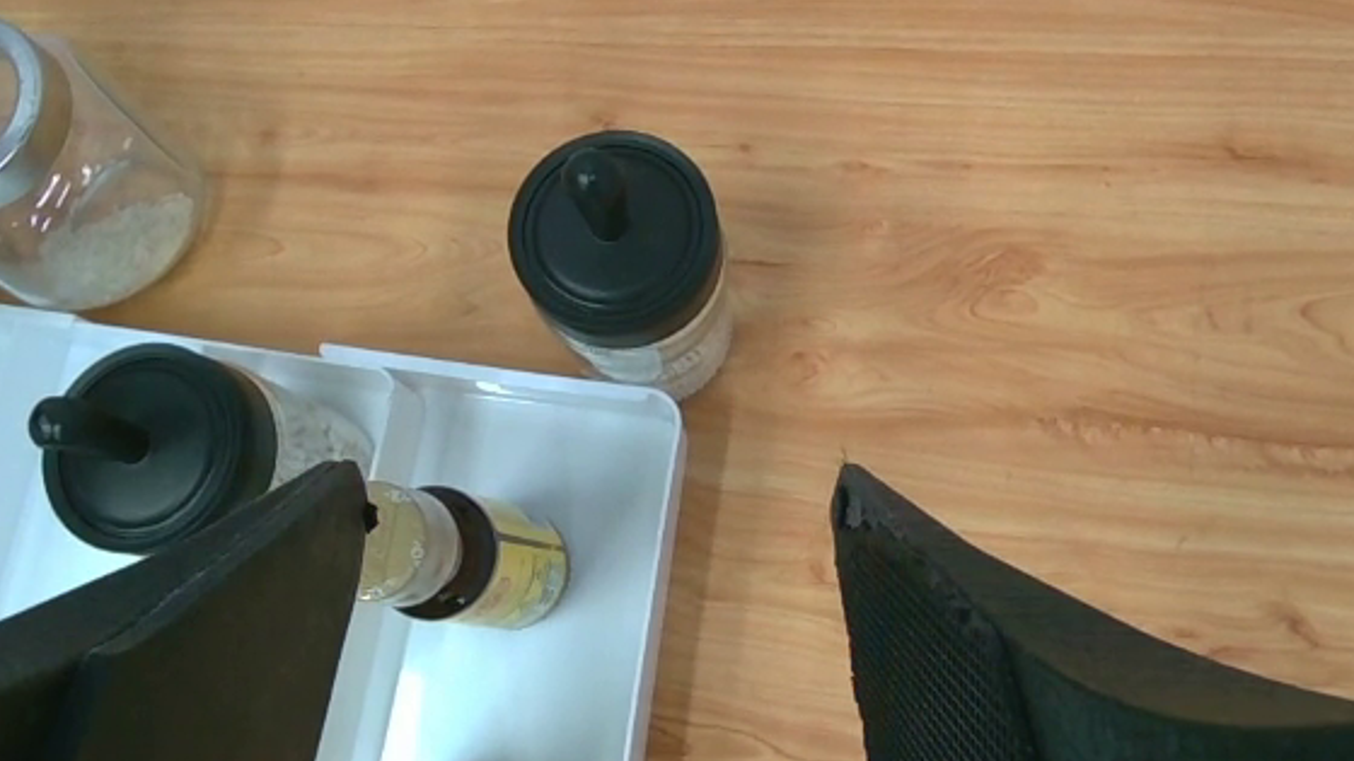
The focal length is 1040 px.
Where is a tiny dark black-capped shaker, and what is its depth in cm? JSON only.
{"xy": [612, 211], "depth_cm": 28.5}
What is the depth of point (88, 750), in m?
0.076
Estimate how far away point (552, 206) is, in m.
0.306
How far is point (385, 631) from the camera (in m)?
0.384
